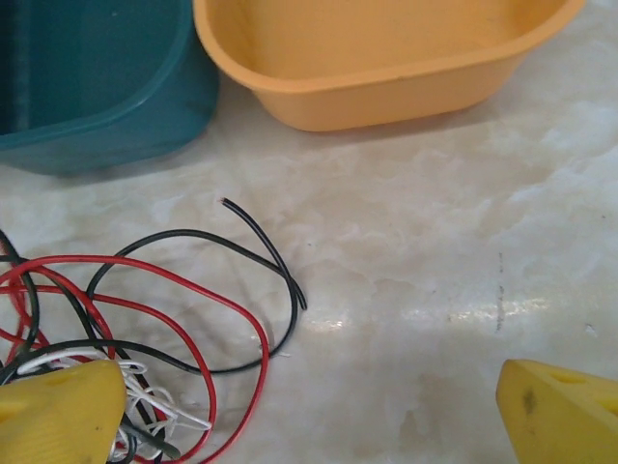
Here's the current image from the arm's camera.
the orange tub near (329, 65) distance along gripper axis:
171 mm
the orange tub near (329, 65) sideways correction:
right by 12 mm
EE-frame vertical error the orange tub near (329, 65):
up by 66 mm
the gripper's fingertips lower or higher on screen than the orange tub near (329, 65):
lower
